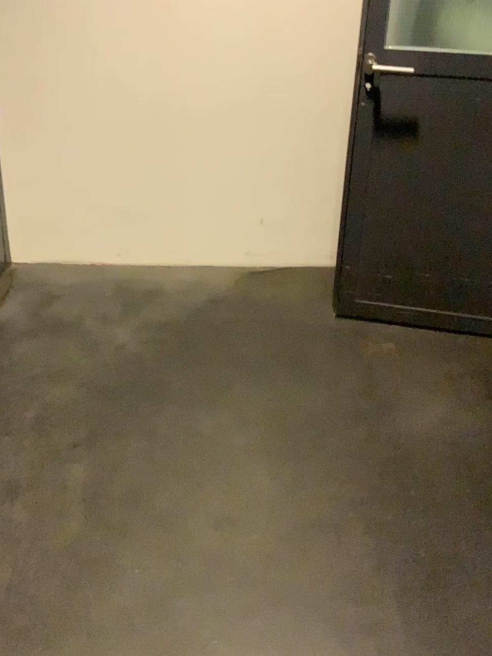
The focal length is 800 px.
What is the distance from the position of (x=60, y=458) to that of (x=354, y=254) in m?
1.38

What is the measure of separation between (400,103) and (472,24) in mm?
338

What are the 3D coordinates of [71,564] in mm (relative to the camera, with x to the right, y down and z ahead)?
(-441, 595, 2049)

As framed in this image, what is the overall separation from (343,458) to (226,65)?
1.68m

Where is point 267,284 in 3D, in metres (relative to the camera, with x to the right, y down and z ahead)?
(0.09, -0.19, 3.48)

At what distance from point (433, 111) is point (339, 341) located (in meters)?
0.90

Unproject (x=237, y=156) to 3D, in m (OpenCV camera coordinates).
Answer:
(-0.04, -0.73, 3.40)

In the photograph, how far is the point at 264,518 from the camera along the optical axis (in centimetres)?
222

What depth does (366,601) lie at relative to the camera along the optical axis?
1.98 m

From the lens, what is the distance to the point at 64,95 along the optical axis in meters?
3.24

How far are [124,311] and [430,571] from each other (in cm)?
165

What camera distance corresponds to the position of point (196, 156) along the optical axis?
11.1 feet

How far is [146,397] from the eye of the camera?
2.71 m

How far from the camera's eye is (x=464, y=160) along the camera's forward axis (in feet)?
9.26

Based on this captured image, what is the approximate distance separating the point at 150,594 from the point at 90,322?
1396mm

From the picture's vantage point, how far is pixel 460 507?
2.27 meters

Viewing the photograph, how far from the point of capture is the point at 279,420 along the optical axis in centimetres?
261

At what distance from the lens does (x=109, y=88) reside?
3.23m
